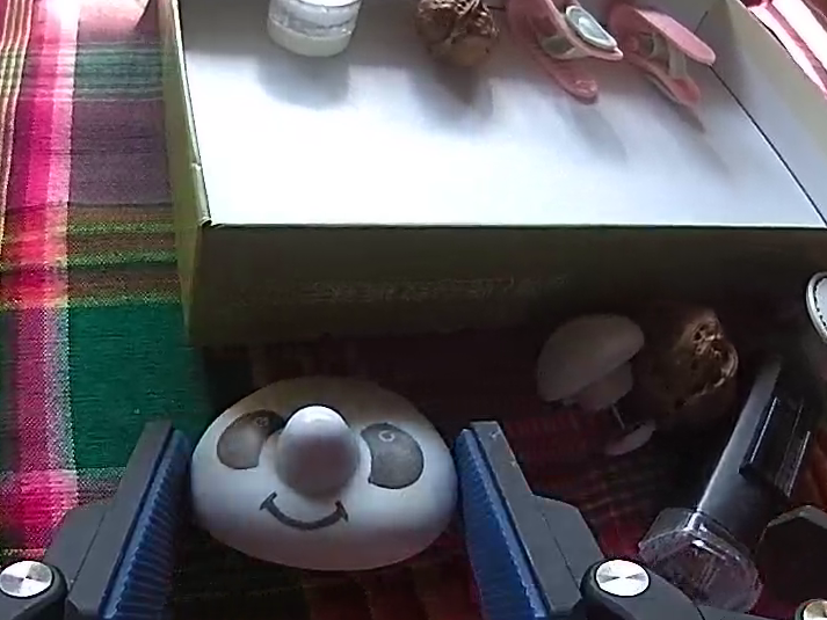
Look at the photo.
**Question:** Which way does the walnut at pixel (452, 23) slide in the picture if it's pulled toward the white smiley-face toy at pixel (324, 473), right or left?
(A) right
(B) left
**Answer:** (B)

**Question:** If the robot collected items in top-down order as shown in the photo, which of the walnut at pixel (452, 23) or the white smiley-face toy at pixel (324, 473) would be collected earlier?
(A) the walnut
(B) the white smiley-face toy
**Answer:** (A)

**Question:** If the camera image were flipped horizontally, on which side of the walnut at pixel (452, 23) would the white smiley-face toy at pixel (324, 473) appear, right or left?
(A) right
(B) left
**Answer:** (A)

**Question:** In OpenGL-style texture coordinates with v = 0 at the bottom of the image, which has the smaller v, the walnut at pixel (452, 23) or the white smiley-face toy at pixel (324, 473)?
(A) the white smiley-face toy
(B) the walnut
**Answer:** (A)

